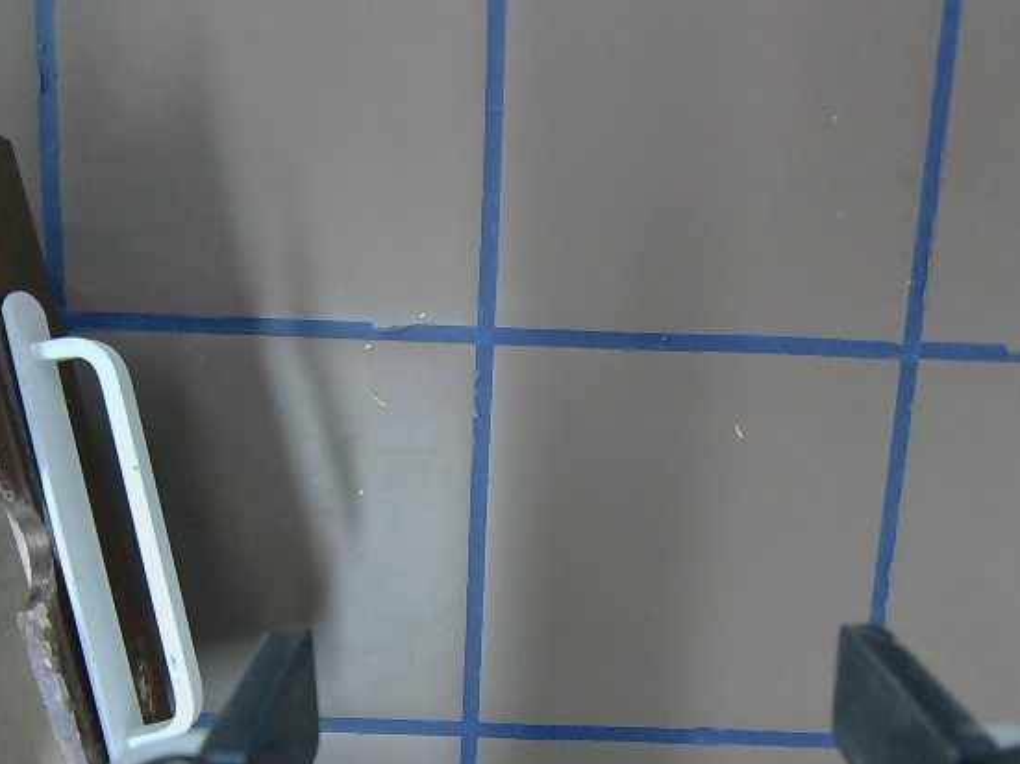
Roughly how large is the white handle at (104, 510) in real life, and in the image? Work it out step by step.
Physical span ~ 17.6 cm
Edge pixels: (64, 338), (158, 738)
Span in pixels = sqrt((158 - 64)**2 + (738 - 338)**2) = 411 px
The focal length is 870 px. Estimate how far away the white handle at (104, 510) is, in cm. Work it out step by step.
Distance = focal length * physical span / span in pixels = 870 * 17.6 / 411 = 37.3 cm
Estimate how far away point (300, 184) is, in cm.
46.3
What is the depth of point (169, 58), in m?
0.452
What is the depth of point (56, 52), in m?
0.451
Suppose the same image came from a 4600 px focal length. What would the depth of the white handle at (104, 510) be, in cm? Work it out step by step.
Distance = focal length * physical span / span in pixels = 4600 * 17.6 / 411 = 197.0 cm
